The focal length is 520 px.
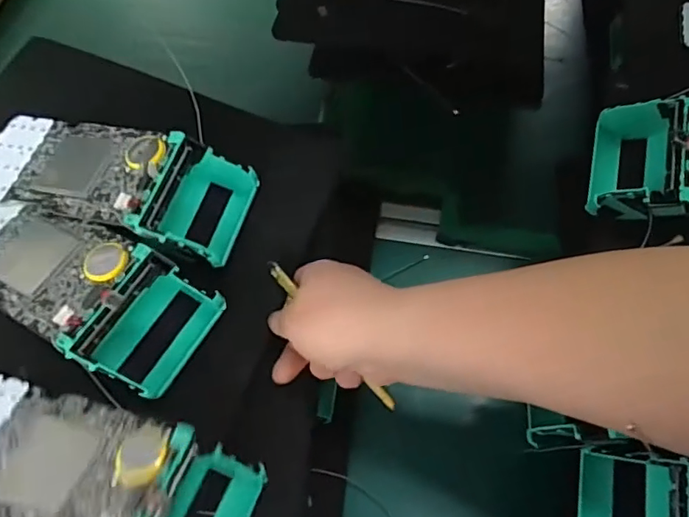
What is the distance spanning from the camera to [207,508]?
0.326m

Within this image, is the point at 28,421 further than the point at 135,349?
No

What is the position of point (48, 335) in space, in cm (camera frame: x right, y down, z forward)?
(-15.8, 4.2, 31.1)

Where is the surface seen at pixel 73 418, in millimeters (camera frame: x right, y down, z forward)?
(-145, 87, 310)

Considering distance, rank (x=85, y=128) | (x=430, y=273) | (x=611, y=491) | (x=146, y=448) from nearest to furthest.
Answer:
(x=611, y=491) < (x=146, y=448) < (x=85, y=128) < (x=430, y=273)

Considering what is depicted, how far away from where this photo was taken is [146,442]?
0.978 ft

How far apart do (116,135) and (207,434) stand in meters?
0.203

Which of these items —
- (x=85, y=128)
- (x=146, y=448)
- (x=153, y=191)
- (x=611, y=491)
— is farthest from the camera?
(x=85, y=128)

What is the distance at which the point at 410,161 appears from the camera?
507 millimetres

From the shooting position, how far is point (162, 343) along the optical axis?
0.353 metres

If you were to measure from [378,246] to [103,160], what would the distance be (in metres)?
0.236

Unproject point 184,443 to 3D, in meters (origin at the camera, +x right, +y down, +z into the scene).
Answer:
(-0.083, 0.099, 0.296)

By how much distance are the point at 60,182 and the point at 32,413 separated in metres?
0.141

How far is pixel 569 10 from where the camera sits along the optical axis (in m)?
0.580

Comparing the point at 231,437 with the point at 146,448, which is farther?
the point at 231,437

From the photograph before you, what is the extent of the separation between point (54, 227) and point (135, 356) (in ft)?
0.306

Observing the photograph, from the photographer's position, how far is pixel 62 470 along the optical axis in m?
0.292

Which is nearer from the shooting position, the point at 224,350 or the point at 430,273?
the point at 224,350

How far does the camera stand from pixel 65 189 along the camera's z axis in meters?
0.352

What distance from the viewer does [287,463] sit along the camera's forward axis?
0.347 metres

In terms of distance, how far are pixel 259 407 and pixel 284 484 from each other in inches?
2.00

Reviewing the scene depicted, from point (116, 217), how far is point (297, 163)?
5.11 inches

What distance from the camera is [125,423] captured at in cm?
30.6
